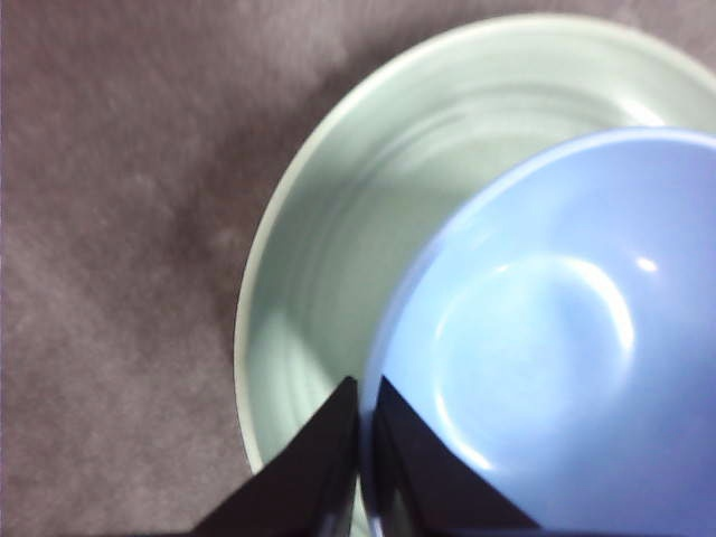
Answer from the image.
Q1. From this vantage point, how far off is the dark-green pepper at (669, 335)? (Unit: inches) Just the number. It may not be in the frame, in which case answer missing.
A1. missing

Q2. I need the actual distance from the spot at (135, 143) to the spot at (668, 424), not the on-screen one. (Unit: inches) Just the number.
A2. 7.4

Q3. Is the camera more than 10 inches away from the spot at (282, 92)?
A3. Nope.

